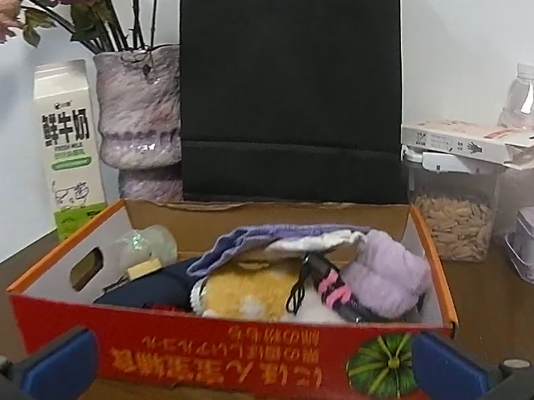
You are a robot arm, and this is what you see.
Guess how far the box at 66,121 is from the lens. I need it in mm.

549 millimetres

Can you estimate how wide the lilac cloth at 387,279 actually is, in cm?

5.7 centimetres

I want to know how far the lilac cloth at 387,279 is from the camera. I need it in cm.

34.3 centimetres

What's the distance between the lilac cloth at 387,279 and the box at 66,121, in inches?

16.5 inches

